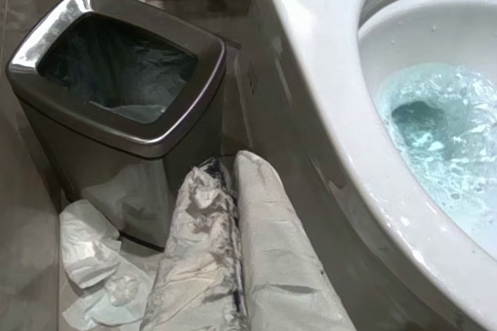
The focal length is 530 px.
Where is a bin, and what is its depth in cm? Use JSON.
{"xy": [114, 70], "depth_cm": 72.2}
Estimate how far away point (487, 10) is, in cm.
55.6
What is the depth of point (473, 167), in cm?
59.3
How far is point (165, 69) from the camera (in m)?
0.68
